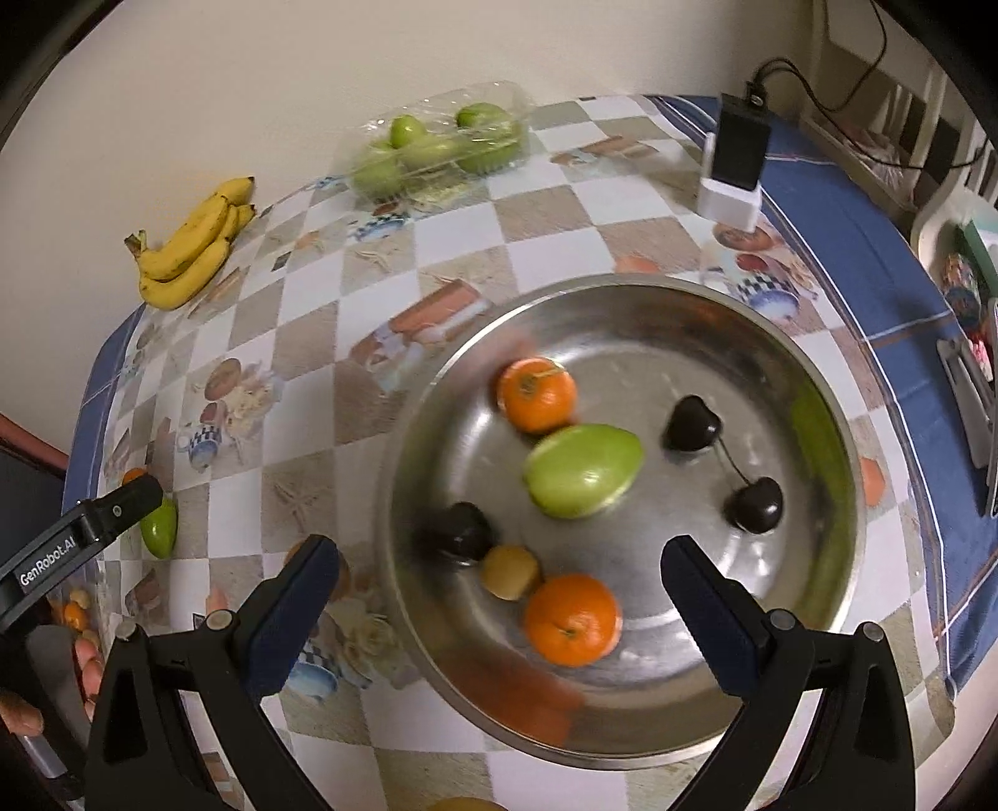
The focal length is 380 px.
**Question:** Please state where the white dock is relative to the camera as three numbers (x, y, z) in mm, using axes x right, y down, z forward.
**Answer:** [170, -164, 207]

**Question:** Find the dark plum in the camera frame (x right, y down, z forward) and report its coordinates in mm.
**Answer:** [-16, 46, 167]

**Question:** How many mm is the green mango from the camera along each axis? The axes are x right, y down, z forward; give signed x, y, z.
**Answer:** [35, 17, 154]

